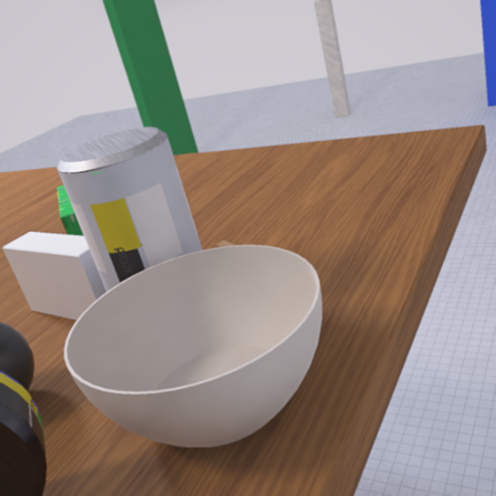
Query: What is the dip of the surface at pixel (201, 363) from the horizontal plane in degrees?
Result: 0
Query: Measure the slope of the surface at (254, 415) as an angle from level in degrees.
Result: 62
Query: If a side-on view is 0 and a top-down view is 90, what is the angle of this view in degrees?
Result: 24
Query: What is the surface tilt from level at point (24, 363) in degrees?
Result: 89
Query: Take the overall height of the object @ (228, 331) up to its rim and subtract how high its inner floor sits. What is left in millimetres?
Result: 52
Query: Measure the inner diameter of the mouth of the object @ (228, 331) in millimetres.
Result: 122
